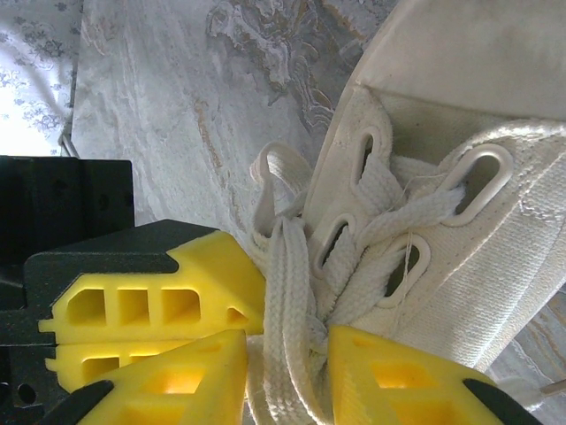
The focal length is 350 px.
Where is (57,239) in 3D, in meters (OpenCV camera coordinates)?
(-0.080, 0.009, 0.120)

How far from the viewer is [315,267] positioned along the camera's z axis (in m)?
0.112

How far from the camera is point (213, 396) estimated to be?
60 mm

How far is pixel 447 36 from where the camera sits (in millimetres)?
93

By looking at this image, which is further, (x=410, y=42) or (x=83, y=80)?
(x=83, y=80)

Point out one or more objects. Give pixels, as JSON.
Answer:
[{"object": "flat white woven laces", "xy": [288, 292]}]

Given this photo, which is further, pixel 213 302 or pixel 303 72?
pixel 303 72

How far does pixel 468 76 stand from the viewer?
90 mm

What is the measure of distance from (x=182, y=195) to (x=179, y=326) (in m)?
0.226

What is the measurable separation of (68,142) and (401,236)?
2.010 feet

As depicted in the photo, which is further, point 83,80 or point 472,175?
point 83,80

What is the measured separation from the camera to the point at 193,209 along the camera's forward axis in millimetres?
297

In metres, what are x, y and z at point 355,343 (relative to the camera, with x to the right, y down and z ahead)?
(0.017, 0.031, 0.081)

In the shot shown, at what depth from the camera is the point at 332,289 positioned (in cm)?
10.8

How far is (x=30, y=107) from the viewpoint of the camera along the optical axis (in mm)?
530

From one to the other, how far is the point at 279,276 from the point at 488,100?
0.072 metres

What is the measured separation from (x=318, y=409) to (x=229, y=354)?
35mm

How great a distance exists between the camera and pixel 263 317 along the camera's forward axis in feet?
0.323
